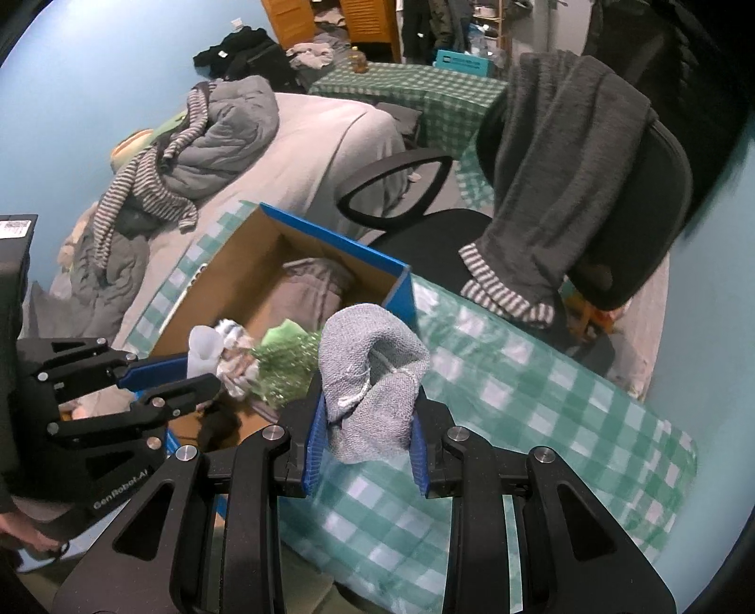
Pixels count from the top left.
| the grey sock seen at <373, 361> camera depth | 11 cm |
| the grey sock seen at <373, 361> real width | 4 cm |
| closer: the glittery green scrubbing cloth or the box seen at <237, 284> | The glittery green scrubbing cloth |
